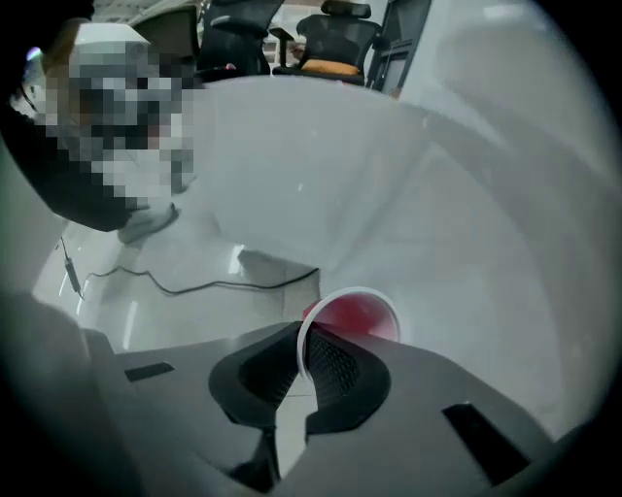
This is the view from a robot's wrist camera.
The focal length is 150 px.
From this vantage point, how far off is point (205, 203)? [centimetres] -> 51 centimetres.
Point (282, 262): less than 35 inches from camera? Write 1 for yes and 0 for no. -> 1
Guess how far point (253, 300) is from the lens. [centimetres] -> 35 centimetres.
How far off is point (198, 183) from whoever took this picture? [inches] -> 23 inches.
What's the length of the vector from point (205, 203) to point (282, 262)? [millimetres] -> 420 millimetres.
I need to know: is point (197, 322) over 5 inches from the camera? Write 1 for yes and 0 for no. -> 1
